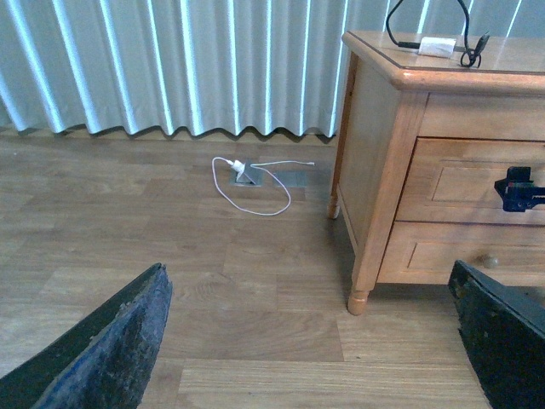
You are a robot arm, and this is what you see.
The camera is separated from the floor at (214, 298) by 30.4 inches.
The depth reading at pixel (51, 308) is 29.0 inches.
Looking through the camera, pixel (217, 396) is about 23.1 inches away.
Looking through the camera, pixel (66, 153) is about 53.0 inches away.
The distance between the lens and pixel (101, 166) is 49.8 inches.
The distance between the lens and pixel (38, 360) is 2.5 inches.
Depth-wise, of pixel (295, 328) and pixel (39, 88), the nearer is pixel (295, 328).
